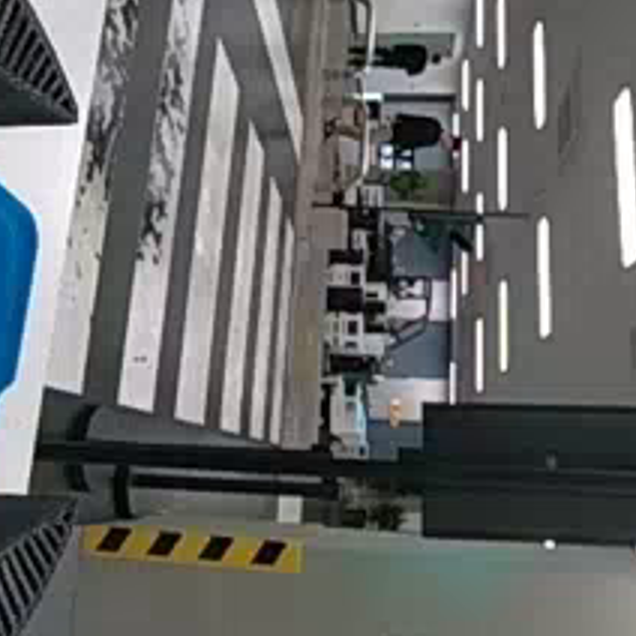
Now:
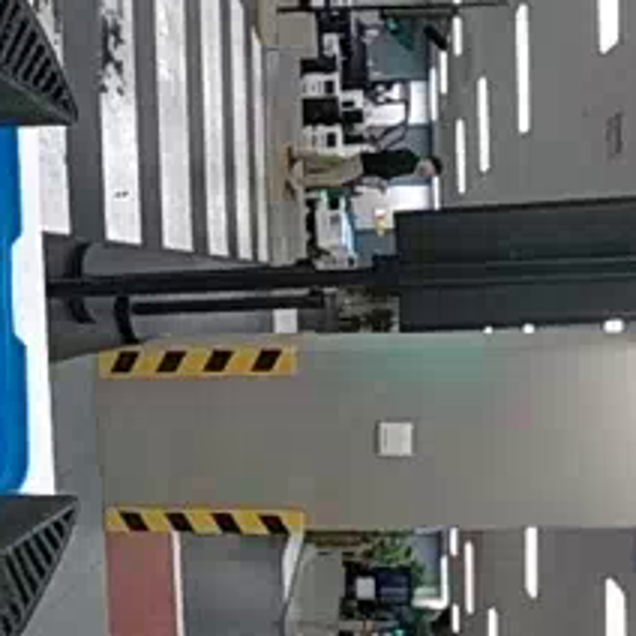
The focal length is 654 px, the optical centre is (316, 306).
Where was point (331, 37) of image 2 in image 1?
[360, 233]
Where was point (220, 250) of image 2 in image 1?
[231, 427]
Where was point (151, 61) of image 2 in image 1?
[189, 236]
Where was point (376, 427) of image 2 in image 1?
out of view
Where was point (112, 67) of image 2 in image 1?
[151, 237]
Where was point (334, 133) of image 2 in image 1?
[356, 321]
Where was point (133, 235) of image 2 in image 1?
[145, 403]
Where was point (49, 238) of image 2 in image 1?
[55, 394]
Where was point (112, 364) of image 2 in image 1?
[100, 540]
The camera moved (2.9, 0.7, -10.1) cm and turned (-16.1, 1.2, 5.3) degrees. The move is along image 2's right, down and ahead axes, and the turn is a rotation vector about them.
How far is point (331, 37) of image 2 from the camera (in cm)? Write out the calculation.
Match in image 1: (360, 233)
Lens distortion: small
With the camera's turn undone = (360, 233) rotated by (16.1, -1.2, -5.3) degrees = (333, 32)
Shift in y = 32 - 37 = -5 px, too small to triangulate
Depth by eye ~ 948.9 cm
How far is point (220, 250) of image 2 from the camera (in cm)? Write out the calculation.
Match in image 1: (231, 427)
Lens distortion: small
With the camera's turn undone = (231, 427) rotated by (16.1, -1.2, -5.3) degrees = (221, 250)
Shift in x = 221 - 220 = 1 px, too small to triangulate
Depth by eye ~ 472.0 cm
